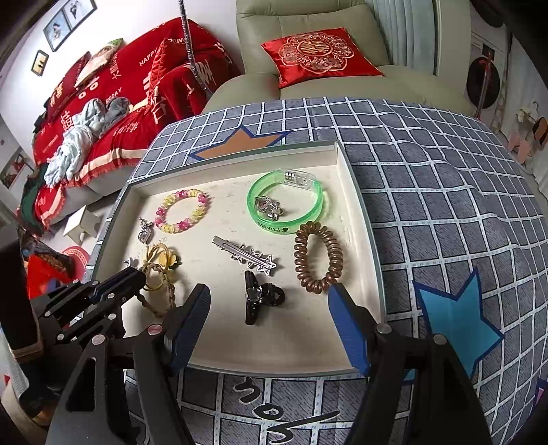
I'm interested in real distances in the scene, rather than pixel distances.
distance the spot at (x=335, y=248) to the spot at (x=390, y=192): 0.099 meters
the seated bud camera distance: No seated bud in view
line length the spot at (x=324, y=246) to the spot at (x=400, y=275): 0.073 meters
